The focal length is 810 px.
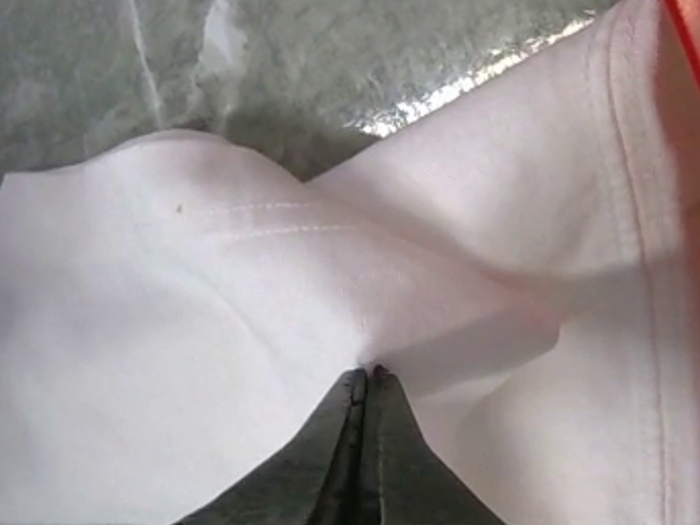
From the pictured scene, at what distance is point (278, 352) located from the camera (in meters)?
0.177

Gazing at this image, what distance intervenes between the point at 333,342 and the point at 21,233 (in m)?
0.122

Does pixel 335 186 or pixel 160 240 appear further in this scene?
pixel 160 240

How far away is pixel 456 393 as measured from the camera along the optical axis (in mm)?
156

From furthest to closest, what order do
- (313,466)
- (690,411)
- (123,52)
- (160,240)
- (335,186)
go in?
(123,52)
(160,240)
(335,186)
(690,411)
(313,466)

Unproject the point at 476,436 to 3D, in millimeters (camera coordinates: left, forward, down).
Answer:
(-27, 167, 37)

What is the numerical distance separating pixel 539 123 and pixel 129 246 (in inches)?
4.47

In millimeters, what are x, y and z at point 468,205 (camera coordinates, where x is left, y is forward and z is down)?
(-22, 149, -11)

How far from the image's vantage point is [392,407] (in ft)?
0.399

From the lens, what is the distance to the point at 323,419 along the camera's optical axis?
116mm

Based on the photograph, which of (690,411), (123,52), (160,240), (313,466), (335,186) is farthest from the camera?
(123,52)

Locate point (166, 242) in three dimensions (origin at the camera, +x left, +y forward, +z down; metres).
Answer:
(0.043, 0.192, -0.005)

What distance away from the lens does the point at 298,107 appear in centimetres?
19.0

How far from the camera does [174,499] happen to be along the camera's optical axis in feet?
0.704

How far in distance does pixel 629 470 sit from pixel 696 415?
0.018m

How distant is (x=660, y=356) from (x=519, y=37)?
0.222 feet

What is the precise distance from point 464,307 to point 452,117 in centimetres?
3.6

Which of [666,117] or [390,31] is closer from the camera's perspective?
[666,117]

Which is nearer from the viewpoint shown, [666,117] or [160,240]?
[666,117]

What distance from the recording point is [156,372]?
8.11 inches

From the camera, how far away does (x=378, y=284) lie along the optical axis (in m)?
0.154

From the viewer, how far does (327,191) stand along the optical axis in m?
0.173
